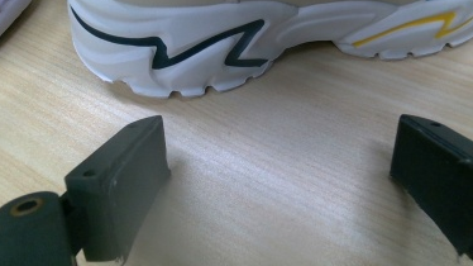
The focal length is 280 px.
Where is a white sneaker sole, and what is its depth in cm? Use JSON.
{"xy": [181, 50], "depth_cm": 9.7}
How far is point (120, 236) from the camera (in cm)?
6.3
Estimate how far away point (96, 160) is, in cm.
6.4
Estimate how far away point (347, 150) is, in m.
0.104
